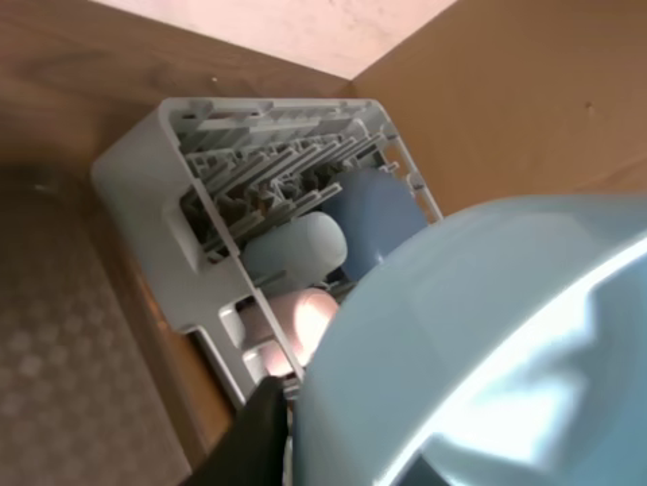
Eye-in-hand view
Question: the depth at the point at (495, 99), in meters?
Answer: 0.806

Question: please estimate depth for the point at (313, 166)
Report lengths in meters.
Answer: 0.620

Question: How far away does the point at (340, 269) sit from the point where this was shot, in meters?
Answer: 0.526

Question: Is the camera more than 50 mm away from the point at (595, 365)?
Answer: yes

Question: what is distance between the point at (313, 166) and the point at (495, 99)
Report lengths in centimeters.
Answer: 40.9

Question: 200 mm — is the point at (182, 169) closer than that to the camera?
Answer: no

